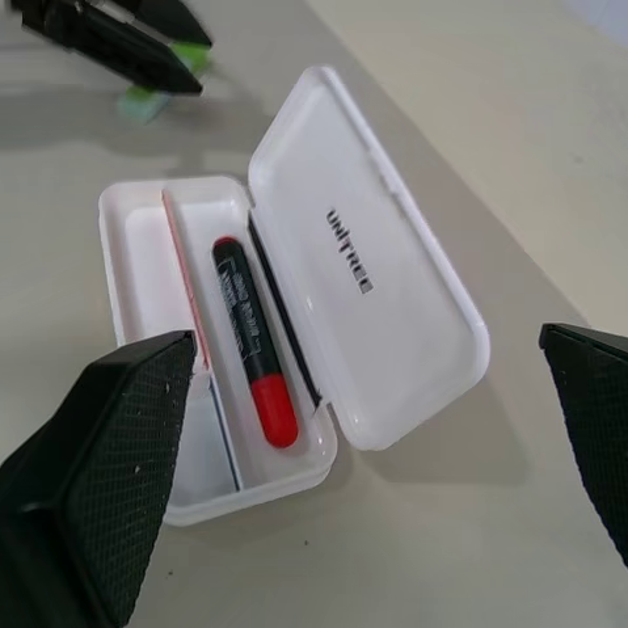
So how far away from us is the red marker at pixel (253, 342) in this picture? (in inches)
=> 9.9 in
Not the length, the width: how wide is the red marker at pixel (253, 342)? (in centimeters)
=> 1.7 cm
